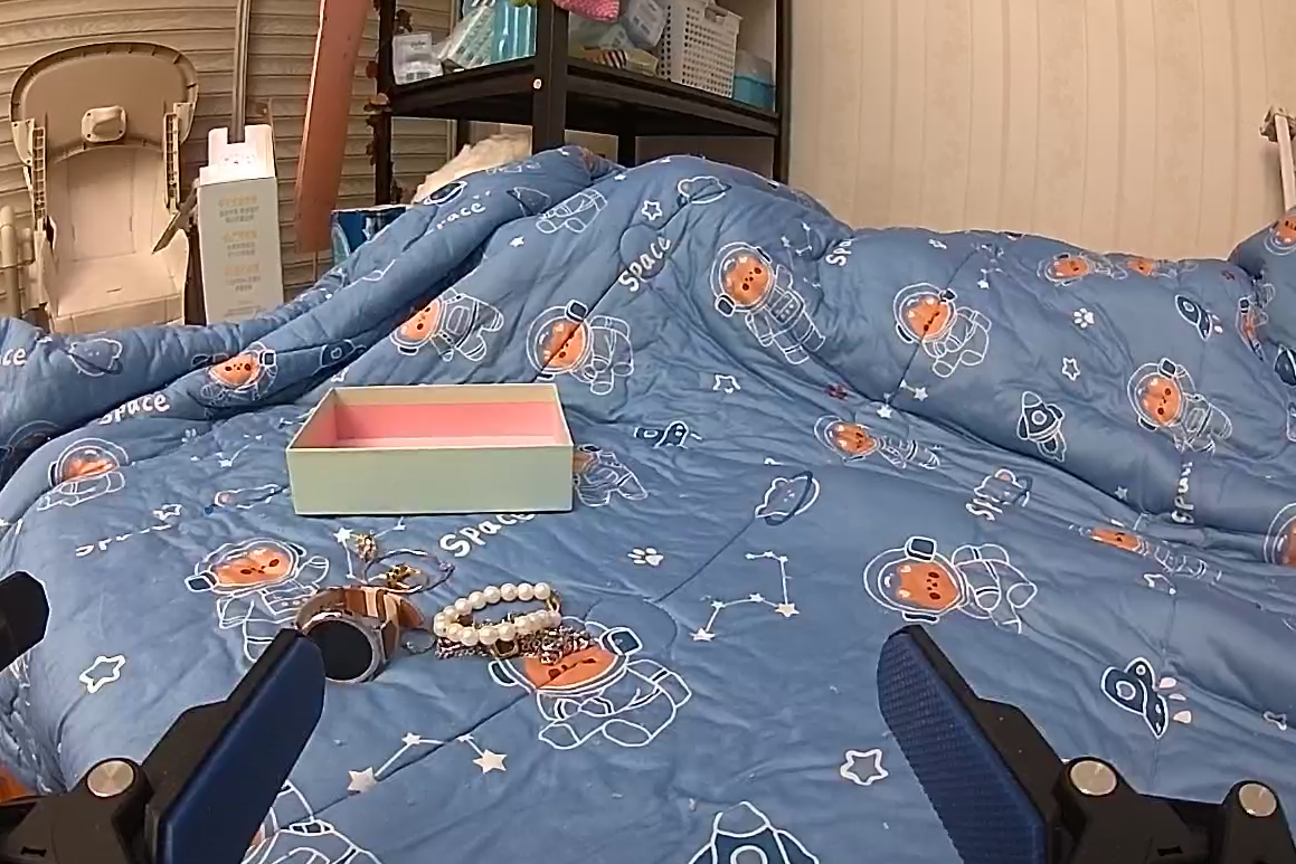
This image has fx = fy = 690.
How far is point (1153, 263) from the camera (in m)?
0.578
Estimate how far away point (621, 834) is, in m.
0.222
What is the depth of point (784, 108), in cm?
145.5
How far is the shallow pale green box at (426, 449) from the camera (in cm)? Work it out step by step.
True span ≈ 19.5 cm
Opposite edges: (286, 452), (571, 447)
Span in pixels = √((571 - 286)² + (452 - 447)²) = 285 px
Distance = focal length · true span / span in pixels = 690 · 19.5 / 285 = 47.2 cm
